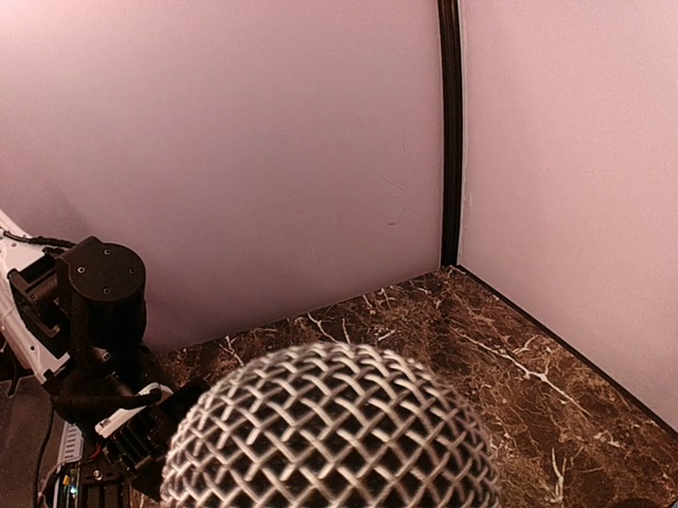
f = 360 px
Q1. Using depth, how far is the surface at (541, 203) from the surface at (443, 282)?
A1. approx. 270 mm

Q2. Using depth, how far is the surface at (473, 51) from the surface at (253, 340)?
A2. approx. 682 mm

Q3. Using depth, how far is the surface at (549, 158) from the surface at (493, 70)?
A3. approx. 194 mm

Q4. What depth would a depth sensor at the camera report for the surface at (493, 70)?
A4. approx. 555 mm

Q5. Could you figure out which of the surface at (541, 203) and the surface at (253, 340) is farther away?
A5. the surface at (253, 340)

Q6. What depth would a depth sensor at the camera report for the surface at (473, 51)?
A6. approx. 582 mm

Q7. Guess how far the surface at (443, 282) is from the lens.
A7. approx. 737 mm

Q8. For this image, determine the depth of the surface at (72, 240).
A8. approx. 521 mm

